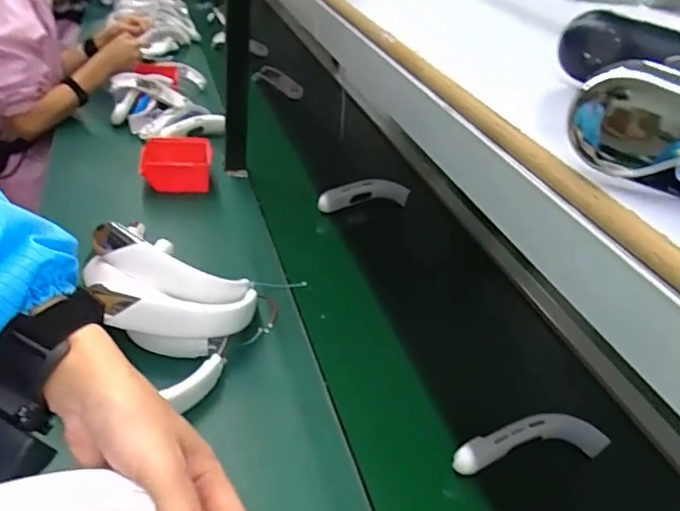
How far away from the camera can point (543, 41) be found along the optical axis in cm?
83.2

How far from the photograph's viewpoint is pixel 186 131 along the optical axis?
124.1 centimetres

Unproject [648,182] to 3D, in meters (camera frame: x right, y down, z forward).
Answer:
(0.147, -0.035, 0.254)

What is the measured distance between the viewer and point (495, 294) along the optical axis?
107.5 cm

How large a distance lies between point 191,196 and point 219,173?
0.406ft

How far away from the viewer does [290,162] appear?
1693 mm

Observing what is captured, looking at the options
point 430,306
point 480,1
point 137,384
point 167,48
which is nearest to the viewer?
point 137,384

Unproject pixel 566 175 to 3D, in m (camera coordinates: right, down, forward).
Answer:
(0.116, -0.041, 0.273)

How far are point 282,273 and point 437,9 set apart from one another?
49.3 centimetres

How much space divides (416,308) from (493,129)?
885mm

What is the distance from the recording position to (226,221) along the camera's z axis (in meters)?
1.035

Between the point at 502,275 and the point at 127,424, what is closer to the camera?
the point at 127,424

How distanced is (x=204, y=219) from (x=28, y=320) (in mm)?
756

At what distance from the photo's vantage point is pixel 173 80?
1.387 meters

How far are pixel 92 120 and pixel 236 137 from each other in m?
0.349

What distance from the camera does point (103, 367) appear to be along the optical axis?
0.285m

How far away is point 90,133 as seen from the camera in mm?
1269

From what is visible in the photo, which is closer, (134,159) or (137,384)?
(137,384)

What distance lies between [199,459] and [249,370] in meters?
0.441

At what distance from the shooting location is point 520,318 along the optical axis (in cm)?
105.7

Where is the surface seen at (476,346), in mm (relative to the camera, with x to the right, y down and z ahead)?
(287, 191, 1124)

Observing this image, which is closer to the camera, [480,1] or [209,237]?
[480,1]

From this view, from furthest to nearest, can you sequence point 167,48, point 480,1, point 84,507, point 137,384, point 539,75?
point 167,48, point 539,75, point 480,1, point 137,384, point 84,507
